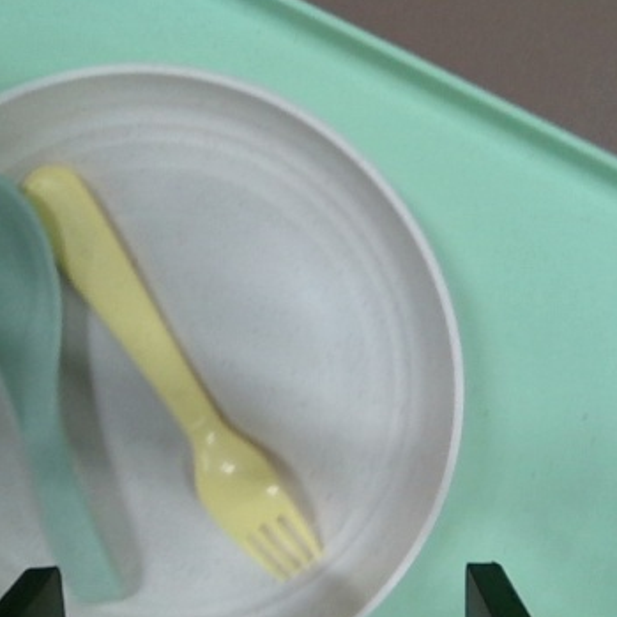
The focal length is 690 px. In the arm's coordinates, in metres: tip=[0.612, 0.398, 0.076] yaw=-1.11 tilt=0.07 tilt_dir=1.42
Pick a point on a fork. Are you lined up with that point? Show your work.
Fork: pixel (175, 380)
Spot straight below the gripper: (288, 500)
Offset right in the image ≈ -0.037 m
Offset up in the image ≈ 0.040 m
Image right, in the arm's axes = (cos(yaw), sin(yaw)) = (cos(-1.11), sin(-1.11)) = (0.445, -0.896)
Image up, in the arm's axes = (-sin(yaw), cos(yaw)) = (0.896, 0.445)
Move = offset right * image right + offset up * image up = -0.037 * (0.445, -0.896) + 0.040 * (0.896, 0.445) = (0.019, 0.051) m
Target = tip + move = (0.612, 0.398) + (0.019, 0.051) = (0.631, 0.449) m
Distance to move = sqrt(0.019^2 + 0.051^2) = 0.054 m
Lined up (within 0.02 m)? 0.054 >= 0.02, so no
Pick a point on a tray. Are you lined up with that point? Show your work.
Tray: pixel (593, 347)
Spot straight below the gripper: (288, 500)
Offset right in the image ≈ 0.102 m
Offset up in the image ≈ 0.048 m
Image right, in the arm's axes = (cos(yaw), sin(yaw)) = (cos(-1.11), sin(-1.11)) = (0.445, -0.896)
Image up, in the arm's axes = (-sin(yaw), cos(yaw)) = (0.896, 0.445)
Move = offset right * image right + offset up * image up = 0.102 * (0.445, -0.896) + 0.048 * (0.896, 0.445) = (0.088, -0.070) m
Target = tip + move = (0.612, 0.398) + (0.088, -0.070) = (0.700, 0.328) m
Distance to move = sqrt(0.088^2 + (-0.070)^2) = 0.112 m
Lined up (within 0.02 m)? 0.112 >= 0.02, so no
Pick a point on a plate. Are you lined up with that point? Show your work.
Plate: pixel (273, 262)
Spot straight below the gripper: (288, 500)
Offset right in the image ≈ -0.005 m
Offset up in the image ≈ 0.078 m
Image right, in the arm's axes = (cos(yaw), sin(yaw)) = (cos(-1.11), sin(-1.11)) = (0.445, -0.896)
Image up, in the arm's axes = (-sin(yaw), cos(yaw)) = (0.896, 0.445)
Move = offset right * image right + offset up * image up = -0.005 * (0.445, -0.896) + 0.078 * (0.896, 0.445) = (0.068, 0.039) m
Target = tip + move = (0.612, 0.398) + (0.068, 0.039) = (0.680, 0.437) m
Distance to move = sqrt(0.068^2 + 0.039^2) = 0.078 m
Lined up (within 0.02 m)? 0.078 >= 0.02, so no
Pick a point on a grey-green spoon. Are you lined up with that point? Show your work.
Grey-green spoon: pixel (27, 370)
Spot straight below the gripper: (288, 500)
Offset right in the image ≈ -0.082 m
Offset up in the image ≈ 0.045 m
Image right, in the arm's axes = (cos(yaw), sin(yaw)) = (cos(-1.11), sin(-1.11)) = (0.445, -0.896)
Image up, in the arm's axes = (-sin(yaw), cos(yaw)) = (0.896, 0.445)
Move = offset right * image right + offset up * image up = -0.082 * (0.445, -0.896) + 0.045 * (0.896, 0.445) = (0.004, 0.093) m
Target = tip + move = (0.612, 0.398) + (0.004, 0.093) = (0.616, 0.491) m
Distance to move = sqrt(0.004^2 + 0.093^2) = 0.093 m
Lined up (within 0.02 m)? 0.093 >= 0.02, so no
